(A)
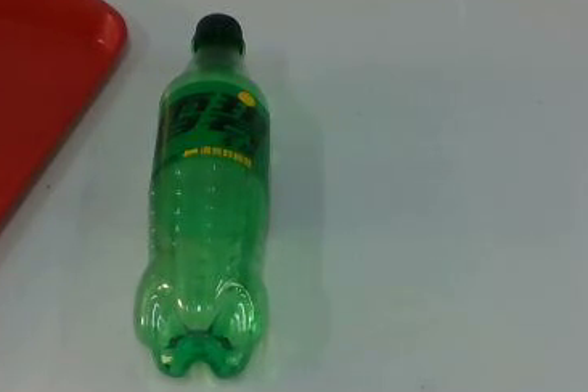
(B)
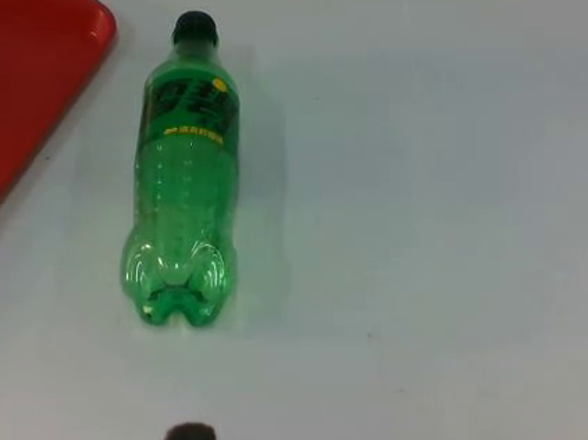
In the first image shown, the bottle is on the left.
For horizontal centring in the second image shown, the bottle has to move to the right.
